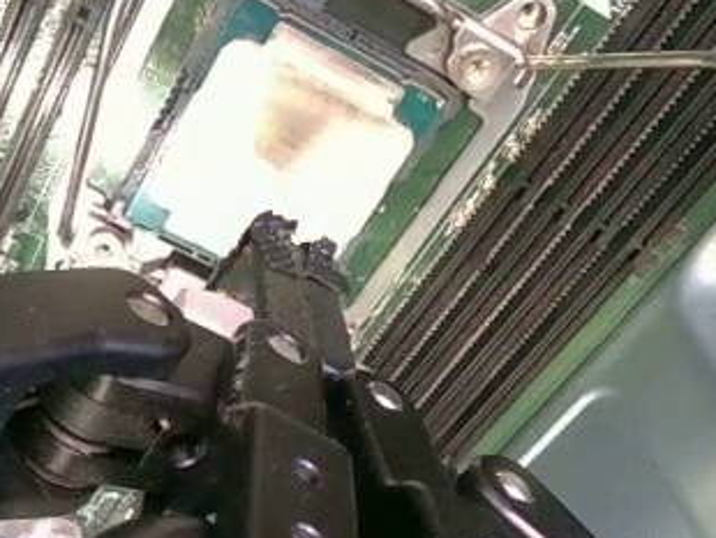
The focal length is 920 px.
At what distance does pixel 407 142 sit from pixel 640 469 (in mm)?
84

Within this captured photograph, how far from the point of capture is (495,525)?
0.342ft

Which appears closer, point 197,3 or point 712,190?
point 197,3

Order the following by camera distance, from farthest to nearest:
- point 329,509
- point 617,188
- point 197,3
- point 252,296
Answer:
1. point 617,188
2. point 197,3
3. point 252,296
4. point 329,509

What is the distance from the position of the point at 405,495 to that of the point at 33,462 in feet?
0.142

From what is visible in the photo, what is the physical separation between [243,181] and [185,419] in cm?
8.7

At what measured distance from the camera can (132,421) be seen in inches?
4.14

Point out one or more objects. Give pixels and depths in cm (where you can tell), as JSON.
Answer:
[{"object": "thin wire lever", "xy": [703, 54]}, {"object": "cpu", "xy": [287, 137], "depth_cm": 18.2}]

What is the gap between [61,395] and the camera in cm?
10.1

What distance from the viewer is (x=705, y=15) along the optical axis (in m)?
0.184

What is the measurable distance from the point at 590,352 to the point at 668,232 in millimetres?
34

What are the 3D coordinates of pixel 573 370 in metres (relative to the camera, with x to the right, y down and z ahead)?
(0.050, 0.024, 0.227)

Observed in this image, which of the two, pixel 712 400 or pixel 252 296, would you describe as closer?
pixel 252 296

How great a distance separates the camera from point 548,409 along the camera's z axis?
9.08 inches

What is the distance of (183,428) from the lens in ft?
0.355

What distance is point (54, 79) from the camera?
0.585ft

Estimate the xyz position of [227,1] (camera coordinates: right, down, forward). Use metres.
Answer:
(-0.025, -0.050, 0.173)

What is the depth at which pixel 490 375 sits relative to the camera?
22.6 centimetres
